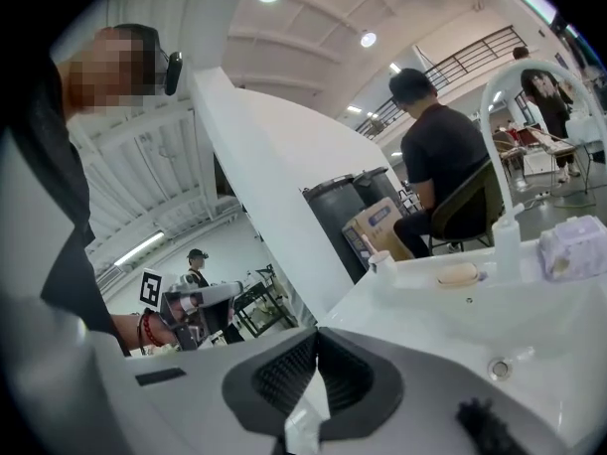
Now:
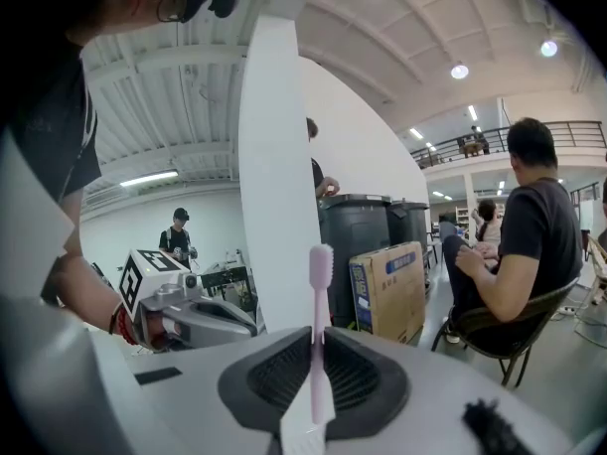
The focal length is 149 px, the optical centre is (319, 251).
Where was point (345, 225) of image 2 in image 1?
[327, 206]
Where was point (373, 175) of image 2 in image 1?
[331, 163]
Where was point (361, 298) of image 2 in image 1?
[362, 252]
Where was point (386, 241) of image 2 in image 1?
[363, 207]
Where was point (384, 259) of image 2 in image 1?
[366, 217]
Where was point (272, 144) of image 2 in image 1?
[259, 169]
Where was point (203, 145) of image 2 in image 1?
[176, 199]
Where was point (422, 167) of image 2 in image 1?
[371, 137]
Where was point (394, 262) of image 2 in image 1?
[374, 217]
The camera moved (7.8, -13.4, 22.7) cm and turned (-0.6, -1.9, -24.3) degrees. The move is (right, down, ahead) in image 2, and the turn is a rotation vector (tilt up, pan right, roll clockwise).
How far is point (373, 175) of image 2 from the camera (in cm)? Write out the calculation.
Match in image 1: (331, 163)
Lens distortion: too large to triangulate
Estimated depth ≈ 192.1 cm
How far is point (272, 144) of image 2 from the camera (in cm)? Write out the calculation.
Match in image 1: (259, 169)
Lens distortion: too large to triangulate
Estimated depth ≈ 42.4 cm
